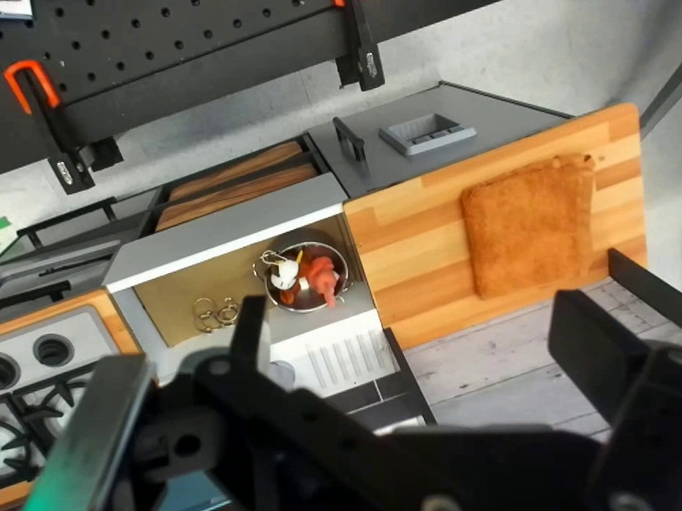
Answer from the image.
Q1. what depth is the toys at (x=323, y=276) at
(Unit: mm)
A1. about 747 millimeters

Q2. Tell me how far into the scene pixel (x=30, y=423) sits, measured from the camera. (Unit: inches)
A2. about 26.9 inches

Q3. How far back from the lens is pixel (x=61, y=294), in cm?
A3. about 70.7 centimeters

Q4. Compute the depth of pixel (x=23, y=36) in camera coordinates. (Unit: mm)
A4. about 409 millimeters

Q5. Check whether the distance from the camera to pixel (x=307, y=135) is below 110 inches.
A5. yes

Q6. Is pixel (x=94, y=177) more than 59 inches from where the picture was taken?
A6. no

